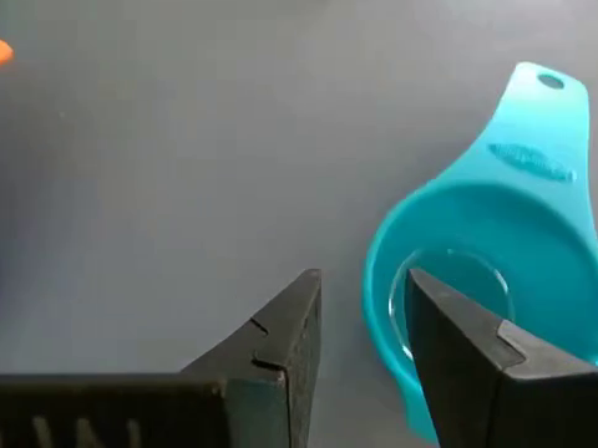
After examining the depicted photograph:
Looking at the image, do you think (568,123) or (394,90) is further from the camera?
(394,90)

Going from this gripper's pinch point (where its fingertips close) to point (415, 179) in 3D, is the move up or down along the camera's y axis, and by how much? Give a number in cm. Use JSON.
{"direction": "up", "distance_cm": 3.7}

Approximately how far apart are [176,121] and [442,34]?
13.3 cm

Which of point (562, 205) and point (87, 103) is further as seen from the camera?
point (87, 103)

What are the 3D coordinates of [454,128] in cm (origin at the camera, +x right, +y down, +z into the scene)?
(6.8, -4.2, 17.4)

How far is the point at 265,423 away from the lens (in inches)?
1.85

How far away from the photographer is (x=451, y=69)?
18.5cm

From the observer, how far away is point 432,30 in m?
0.194

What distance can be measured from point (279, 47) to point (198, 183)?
3.10 inches

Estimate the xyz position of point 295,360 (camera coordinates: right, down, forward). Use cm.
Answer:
(0.0, 2.2, 6.5)

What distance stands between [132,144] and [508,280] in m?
0.163

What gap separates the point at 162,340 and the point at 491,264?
0.120 metres

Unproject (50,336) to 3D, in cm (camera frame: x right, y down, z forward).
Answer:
(-9.2, 4.2, 16.0)

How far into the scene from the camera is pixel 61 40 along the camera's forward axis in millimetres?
213

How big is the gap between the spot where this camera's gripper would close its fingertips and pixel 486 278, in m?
0.049

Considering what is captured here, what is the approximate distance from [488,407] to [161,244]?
13.8 centimetres

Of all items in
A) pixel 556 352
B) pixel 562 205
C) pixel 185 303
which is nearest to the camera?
pixel 556 352

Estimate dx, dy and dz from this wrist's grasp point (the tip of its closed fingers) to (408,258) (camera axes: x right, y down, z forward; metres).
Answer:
(0.017, -0.007, 0.029)

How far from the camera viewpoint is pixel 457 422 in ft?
0.242

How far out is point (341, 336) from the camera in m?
0.149

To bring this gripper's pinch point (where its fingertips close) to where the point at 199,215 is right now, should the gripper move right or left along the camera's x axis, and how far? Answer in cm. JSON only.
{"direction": "left", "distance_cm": 6.0}

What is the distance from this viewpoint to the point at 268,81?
19.2cm

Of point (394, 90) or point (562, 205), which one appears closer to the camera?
point (562, 205)

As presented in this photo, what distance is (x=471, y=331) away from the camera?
70mm

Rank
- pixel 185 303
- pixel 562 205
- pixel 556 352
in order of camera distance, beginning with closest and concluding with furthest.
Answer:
pixel 556 352
pixel 562 205
pixel 185 303

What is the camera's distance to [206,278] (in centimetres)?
16.2

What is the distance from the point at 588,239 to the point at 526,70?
82 mm
